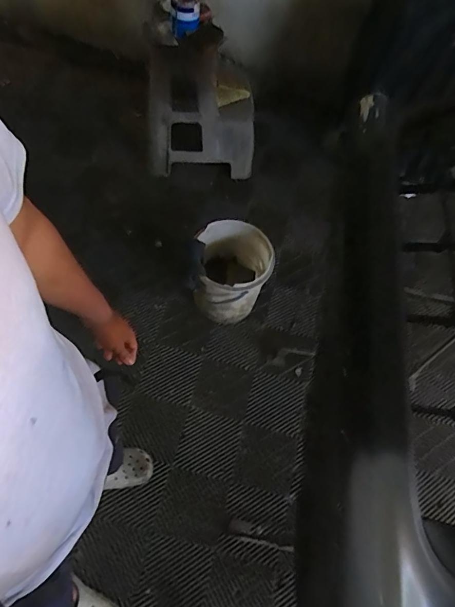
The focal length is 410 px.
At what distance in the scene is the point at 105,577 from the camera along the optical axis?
3.926ft

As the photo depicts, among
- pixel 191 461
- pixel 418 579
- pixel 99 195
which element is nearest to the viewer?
pixel 418 579

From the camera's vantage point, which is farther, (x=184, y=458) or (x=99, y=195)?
(x=99, y=195)

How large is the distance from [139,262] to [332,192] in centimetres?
111.1

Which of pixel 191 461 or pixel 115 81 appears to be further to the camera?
pixel 115 81

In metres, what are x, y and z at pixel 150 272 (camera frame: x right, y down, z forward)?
(-0.321, -0.127, 1.692)

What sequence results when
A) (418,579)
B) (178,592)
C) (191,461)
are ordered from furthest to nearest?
(191,461) → (178,592) → (418,579)

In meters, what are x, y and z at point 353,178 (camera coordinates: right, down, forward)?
(0.217, -0.215, 0.703)

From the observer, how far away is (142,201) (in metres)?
1.85

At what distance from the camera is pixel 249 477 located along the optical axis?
4.376 ft

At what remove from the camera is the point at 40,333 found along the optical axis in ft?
1.10

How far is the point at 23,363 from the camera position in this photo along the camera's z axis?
1.030 feet

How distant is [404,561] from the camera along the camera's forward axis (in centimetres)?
39.1

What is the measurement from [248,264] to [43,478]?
127.1 cm

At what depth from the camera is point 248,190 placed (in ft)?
6.57

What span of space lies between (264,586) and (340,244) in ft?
3.33

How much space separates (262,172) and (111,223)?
0.78 meters

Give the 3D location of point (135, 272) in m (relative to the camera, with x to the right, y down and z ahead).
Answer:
(-0.381, -0.127, 1.692)

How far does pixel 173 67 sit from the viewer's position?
158.6 cm

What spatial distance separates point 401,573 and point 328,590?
0.15 meters

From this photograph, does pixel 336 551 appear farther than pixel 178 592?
No

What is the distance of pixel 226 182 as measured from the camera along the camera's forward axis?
79.77 inches

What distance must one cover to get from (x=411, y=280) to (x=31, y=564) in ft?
1.88
